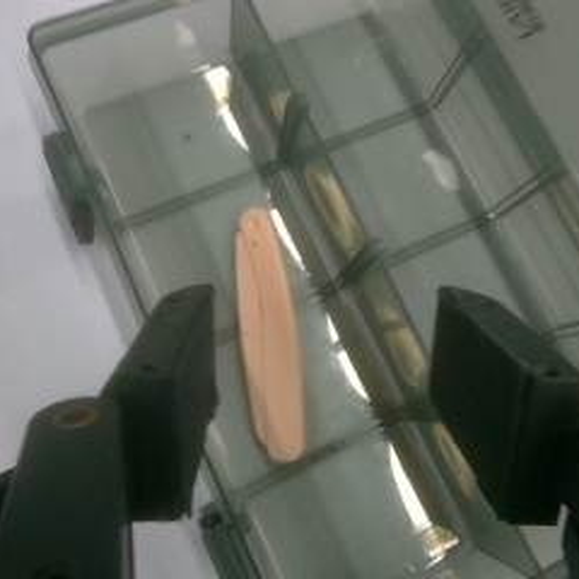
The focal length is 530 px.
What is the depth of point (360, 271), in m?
0.16
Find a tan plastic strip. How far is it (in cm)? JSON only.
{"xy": [268, 331], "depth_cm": 16.6}
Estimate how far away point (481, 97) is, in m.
0.18
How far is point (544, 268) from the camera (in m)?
0.18
